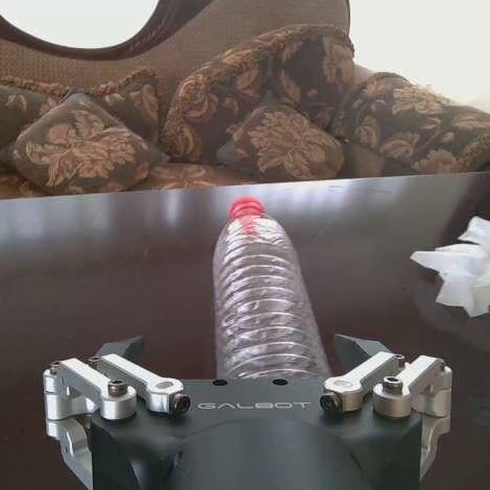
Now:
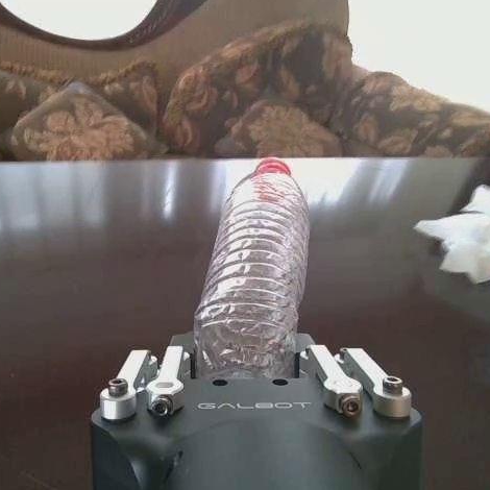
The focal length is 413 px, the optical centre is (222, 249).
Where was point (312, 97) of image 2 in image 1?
[313, 101]
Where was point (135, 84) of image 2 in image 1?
[135, 94]
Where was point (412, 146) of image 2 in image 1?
[414, 150]
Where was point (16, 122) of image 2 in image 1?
[17, 136]
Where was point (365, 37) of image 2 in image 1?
[366, 37]
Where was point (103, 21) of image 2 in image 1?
[103, 30]
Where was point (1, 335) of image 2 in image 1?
out of view
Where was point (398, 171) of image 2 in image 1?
[396, 191]
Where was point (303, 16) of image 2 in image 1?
[303, 19]
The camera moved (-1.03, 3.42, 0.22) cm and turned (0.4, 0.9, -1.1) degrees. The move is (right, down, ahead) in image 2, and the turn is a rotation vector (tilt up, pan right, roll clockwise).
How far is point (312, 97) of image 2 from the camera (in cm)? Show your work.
Match in image 1: (313, 101)
Lens distortion: small
With the camera's turn undone = (313, 101) rotated by (-0.4, -0.9, 1.1) degrees = (309, 106)
Shift in y = 106 - 97 = 9 px, too small to triangulate
Depth ~ 149.5 cm
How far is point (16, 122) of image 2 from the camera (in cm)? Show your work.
Match in image 1: (17, 136)
Lens distortion: small
With the camera's turn undone = (17, 136) rotated by (-0.4, -0.9, 1.1) degrees = (11, 134)
Shift in y = 134 - 122 = 12 px
Pixels from centre = 134 - 249 = -115 px
Depth = (focal length * move down - pixels from centre * move ahead) / shift = (413 * 3.42 - (-115) * 0.22) / 12 = (1412.46 - (-25.3)) / 12 = 1437.76 / 12 = 119.8 cm
